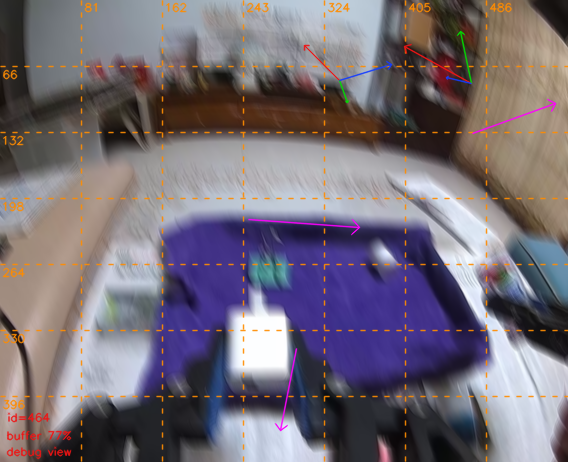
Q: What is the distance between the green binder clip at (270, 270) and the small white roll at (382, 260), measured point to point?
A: About 141 millimetres.
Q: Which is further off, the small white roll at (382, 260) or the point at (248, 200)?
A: The point at (248, 200).
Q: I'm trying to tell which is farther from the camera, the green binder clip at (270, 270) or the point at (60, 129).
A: The point at (60, 129).
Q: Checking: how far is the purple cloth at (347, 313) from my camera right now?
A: About 269 millimetres.
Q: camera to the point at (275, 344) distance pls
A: About 97 millimetres.
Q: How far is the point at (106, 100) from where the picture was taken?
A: About 952 millimetres.
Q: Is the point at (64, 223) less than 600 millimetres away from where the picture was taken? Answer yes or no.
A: Yes.
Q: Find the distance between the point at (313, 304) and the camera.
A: About 274 millimetres.
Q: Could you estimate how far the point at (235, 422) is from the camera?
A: About 169 millimetres.
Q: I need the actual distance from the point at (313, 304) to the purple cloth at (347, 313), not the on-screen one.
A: About 38 millimetres.
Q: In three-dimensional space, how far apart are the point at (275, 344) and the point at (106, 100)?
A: About 1371 millimetres.
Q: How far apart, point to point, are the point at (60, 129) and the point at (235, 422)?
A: About 1376 millimetres.
